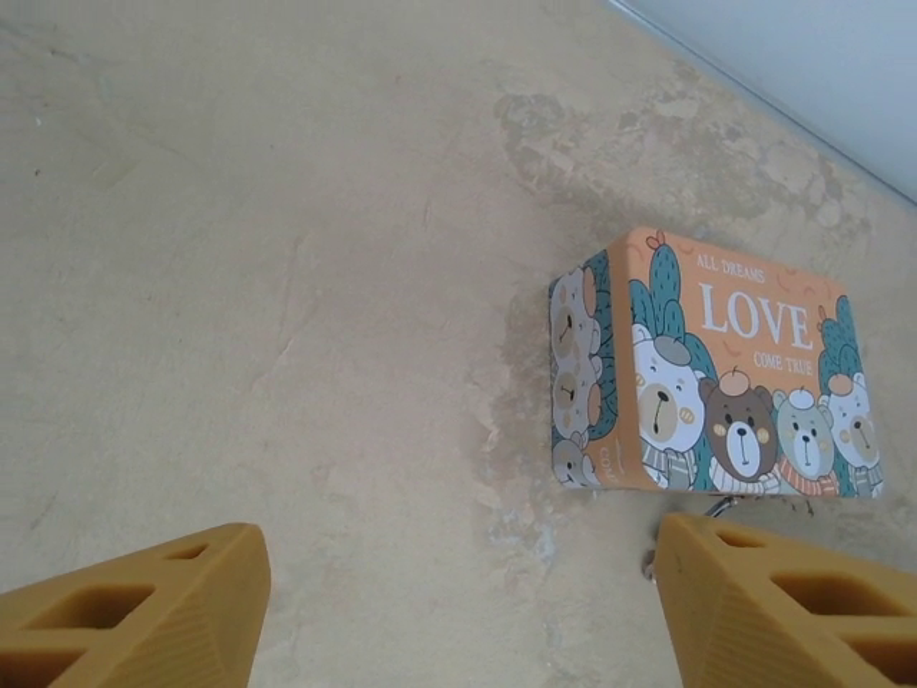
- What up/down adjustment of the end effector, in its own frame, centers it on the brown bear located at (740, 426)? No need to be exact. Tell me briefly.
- Move the gripper 86 millimetres down.
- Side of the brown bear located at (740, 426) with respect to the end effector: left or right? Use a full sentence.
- The side of the gripper that the brown bear located at (740, 426) is on is the right.
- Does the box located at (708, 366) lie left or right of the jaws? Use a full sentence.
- From the hand's current position, the box located at (708, 366) is to the right.
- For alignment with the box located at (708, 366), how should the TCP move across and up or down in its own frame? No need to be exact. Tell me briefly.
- Shift 124 millimetres right and 60 millimetres down.
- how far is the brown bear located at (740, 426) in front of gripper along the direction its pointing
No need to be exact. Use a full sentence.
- For the fingertips to be even with the brown bear located at (740, 426), the arm must advance 158 millimetres.
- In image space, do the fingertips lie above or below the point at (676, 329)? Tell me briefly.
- In the shot, the fingertips are below the point at (676, 329).
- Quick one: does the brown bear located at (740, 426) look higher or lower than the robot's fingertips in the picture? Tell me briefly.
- The brown bear located at (740, 426) is higher in the picture.
